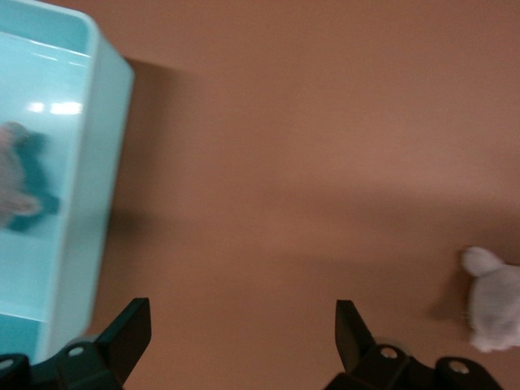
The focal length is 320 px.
Q: sideways move needed to align with the blue container at (66, 81)? (Unit: cm)
A: Probably 19.1 centimeters left.
Q: Hand frame: the blue container at (66, 81)'s up/down offset from the tool axis? (Unit: cm)
A: Just 16.8 centimeters up.
Q: In image terms, is the plush toy at (493, 309) left of the end effector? True or false?
A: false
Q: How far is the plush toy at (493, 309) beyond where the jaws currently end, along the gripper axis? (Unit: cm)
A: 17.9 centimeters more.
Q: Report the distance the blue container at (66, 81) lies ahead of the fingertips along the gripper's heading. (Unit: cm)
A: About 17.1 centimeters.
